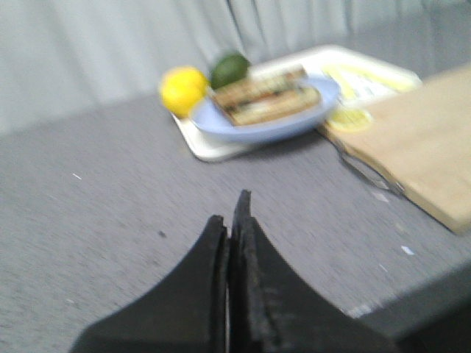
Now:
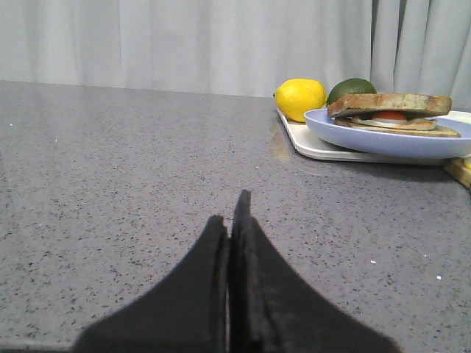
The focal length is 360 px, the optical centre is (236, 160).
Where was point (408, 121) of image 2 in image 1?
[277, 98]
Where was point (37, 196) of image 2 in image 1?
out of view
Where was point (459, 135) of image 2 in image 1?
[319, 98]
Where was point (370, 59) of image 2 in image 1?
[235, 24]
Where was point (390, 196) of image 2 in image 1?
[279, 180]
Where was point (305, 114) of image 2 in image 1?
[193, 116]
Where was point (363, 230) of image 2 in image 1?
[263, 228]
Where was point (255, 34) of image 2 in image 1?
[118, 34]
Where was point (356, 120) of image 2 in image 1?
[236, 109]
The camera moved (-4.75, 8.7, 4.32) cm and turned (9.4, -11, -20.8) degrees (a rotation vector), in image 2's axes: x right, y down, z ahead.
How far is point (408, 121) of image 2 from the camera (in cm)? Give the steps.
Match in image 1: (277, 98)
Lens distortion: small
Without the rotation = (277, 98) rotated by (-9.4, 11, 20.8) degrees = (357, 187)
Disparity in y = 187 − 121 = 66 px
Pixels from centre = 187 − 160 = 27 px
Depth = (focal length × move down − pixels from centre × move ahead) ÷ disparity = (360 × 8.7 − 27 × 4.32) ÷ 66 = (3132 − 116.64) ÷ 66 = 3015.36 ÷ 66 = 45.7 cm
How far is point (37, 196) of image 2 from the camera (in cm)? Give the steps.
Match in image 1: out of view, so can't triangulate
Depth by eye ≈ 32.3 cm
